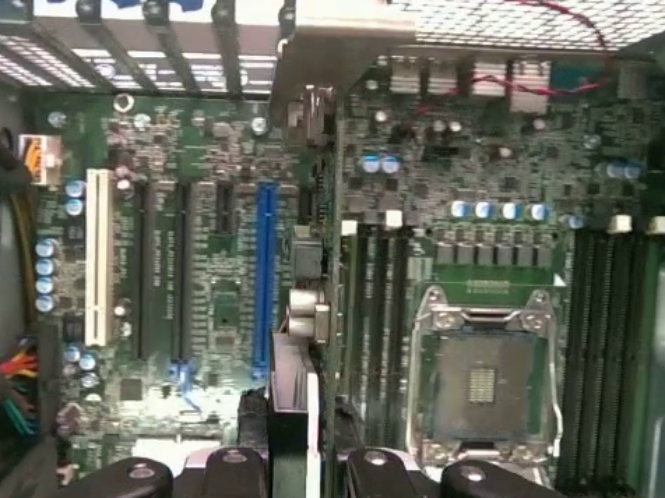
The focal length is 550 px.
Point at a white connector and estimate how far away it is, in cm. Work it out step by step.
Position in the image: (99, 242)
Edge pixels: (98, 170), (98, 345)
Size in the image = 345 - 170 = 175 px
Actual size ≈ 8.4 cm
Distance = focal length · actual size / size in the image = 550 · 8.4 / 175 = 26.4 cm
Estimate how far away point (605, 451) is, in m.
0.290
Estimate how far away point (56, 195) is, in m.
0.274
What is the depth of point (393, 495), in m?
0.091
